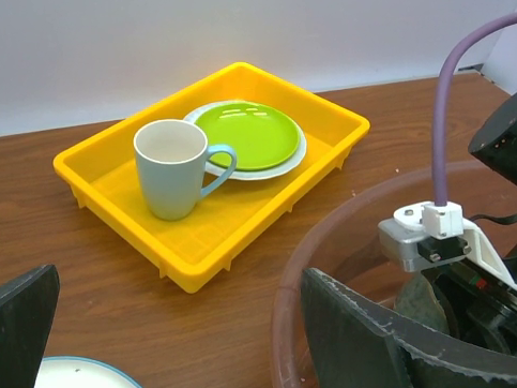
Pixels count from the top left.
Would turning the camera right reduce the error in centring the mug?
No.
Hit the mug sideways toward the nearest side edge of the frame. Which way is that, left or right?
Left.
